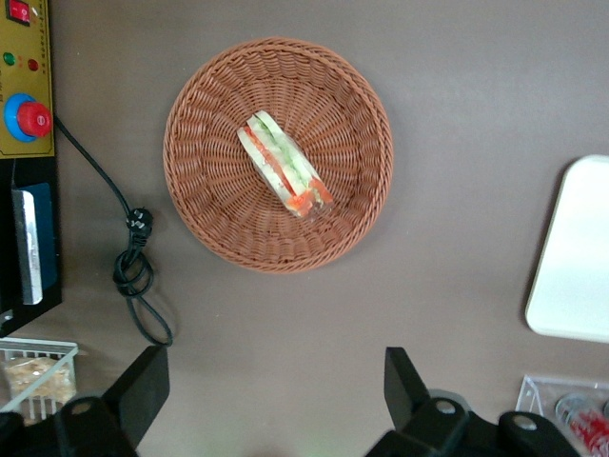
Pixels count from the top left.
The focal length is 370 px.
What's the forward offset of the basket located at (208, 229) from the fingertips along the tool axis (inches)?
about 13.5 inches
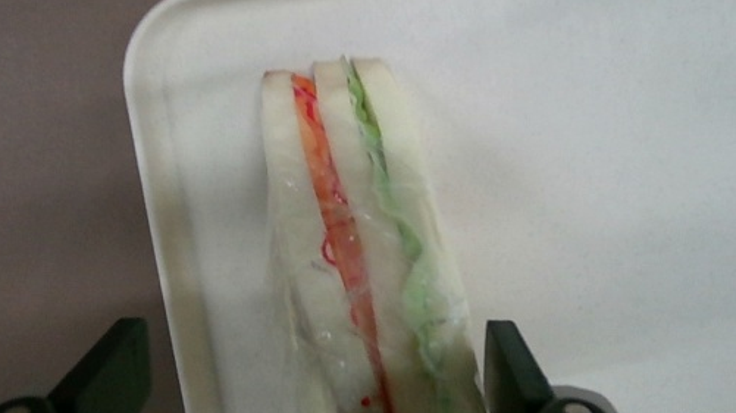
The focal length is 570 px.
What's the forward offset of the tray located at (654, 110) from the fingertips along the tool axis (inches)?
about 2.4 inches
